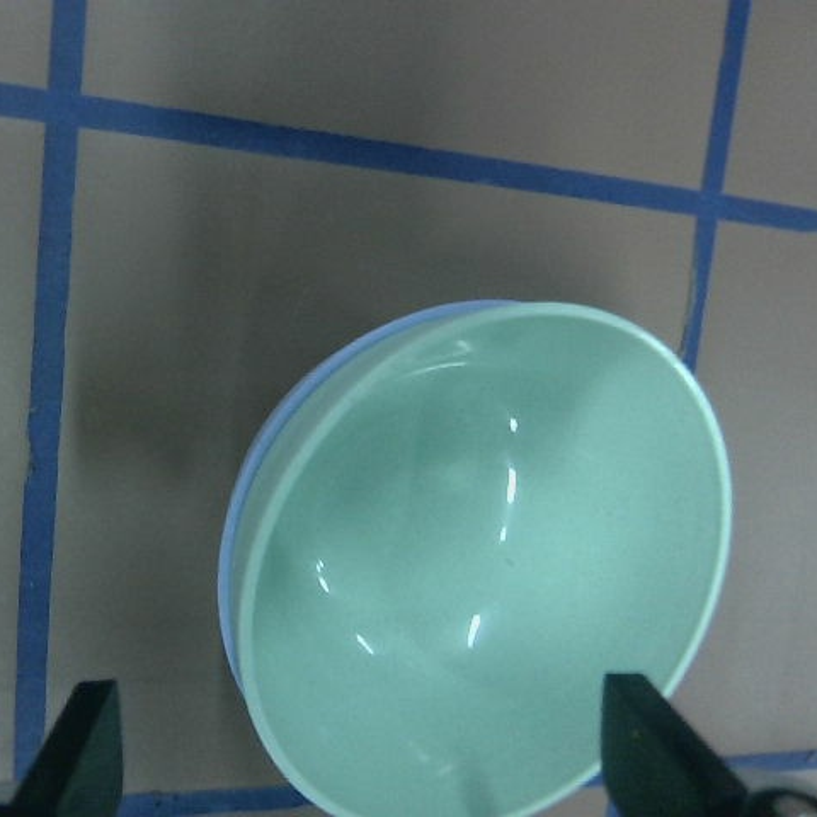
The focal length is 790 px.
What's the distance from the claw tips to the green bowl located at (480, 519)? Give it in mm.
The fingertips are 134 mm from the green bowl located at (480, 519).
